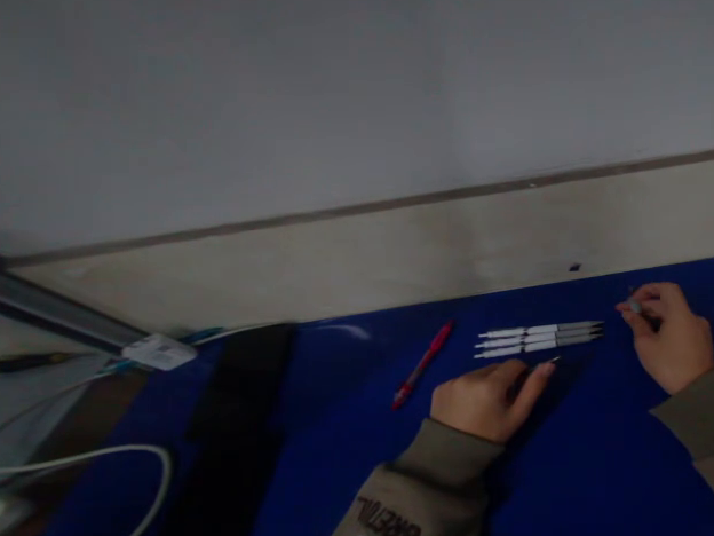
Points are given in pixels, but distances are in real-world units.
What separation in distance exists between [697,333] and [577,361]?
13.1 centimetres

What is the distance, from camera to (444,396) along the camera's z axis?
0.316m

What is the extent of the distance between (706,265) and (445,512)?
46.6cm

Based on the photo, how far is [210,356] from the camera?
58.4 cm

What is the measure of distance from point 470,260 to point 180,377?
39.9 centimetres

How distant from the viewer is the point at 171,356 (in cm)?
59.2

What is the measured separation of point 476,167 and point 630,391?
32.7 cm

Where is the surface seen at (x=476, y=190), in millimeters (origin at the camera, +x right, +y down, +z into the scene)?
(109, -101, 357)

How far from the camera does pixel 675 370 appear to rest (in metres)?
0.233

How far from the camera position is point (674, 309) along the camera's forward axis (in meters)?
0.249

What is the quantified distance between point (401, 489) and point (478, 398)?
0.311 feet

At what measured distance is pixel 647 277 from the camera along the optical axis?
39.7 centimetres

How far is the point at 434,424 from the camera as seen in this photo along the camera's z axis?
31.3 cm

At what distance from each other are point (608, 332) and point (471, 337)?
0.530 feet

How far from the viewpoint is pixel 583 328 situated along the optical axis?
0.349 metres

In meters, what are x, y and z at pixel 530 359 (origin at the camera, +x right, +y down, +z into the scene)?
(0.170, 0.128, 0.359)

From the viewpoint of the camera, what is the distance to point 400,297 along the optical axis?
52.5 cm

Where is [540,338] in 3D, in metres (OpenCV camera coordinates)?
(0.187, 0.103, 0.369)
